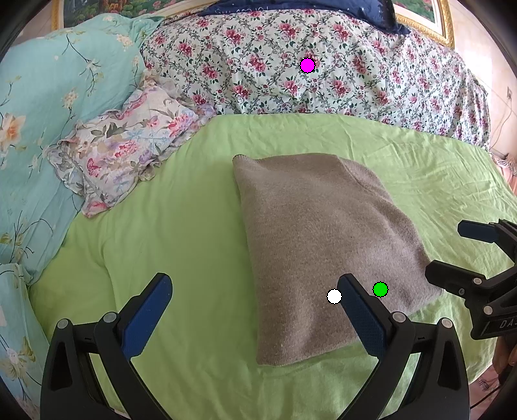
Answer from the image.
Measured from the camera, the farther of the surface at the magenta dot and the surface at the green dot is the surface at the magenta dot.
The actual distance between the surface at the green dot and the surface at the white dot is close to 5.7 centimetres.
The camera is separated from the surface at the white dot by 17.2 centimetres.
